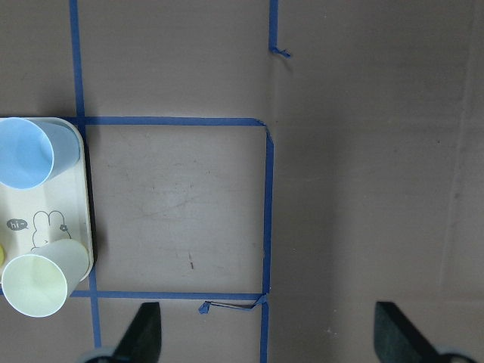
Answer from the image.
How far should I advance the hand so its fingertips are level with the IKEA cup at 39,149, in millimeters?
It's 292 mm.
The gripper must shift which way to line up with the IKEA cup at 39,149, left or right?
Should be left.
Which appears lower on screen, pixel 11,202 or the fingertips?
In the photo, the fingertips appear lower than pixel 11,202.
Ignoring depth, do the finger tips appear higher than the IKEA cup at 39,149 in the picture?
No.
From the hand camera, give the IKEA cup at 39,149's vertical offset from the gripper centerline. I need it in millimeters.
Target offset 67 mm up.
